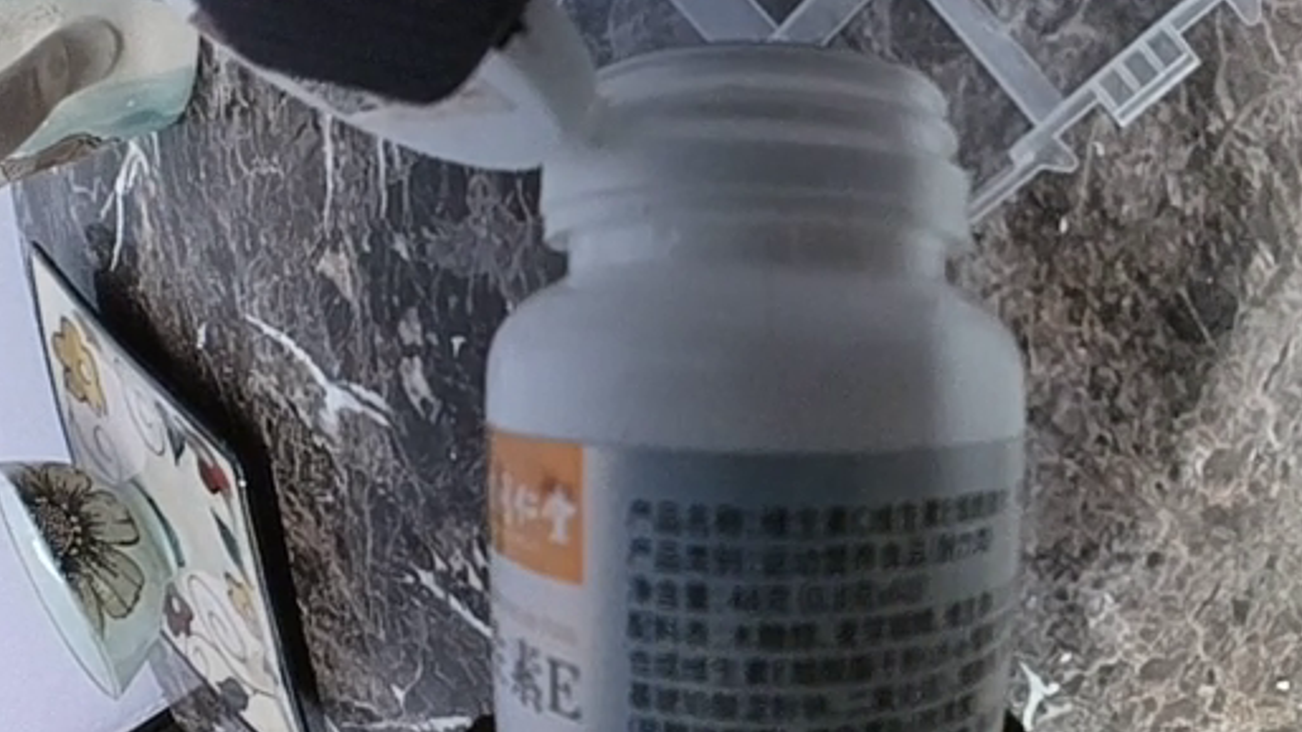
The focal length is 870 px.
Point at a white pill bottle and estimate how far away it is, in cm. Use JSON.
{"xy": [758, 424], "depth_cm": 5.7}
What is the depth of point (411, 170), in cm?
17.5
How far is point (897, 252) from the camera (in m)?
0.07
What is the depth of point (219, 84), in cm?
21.1
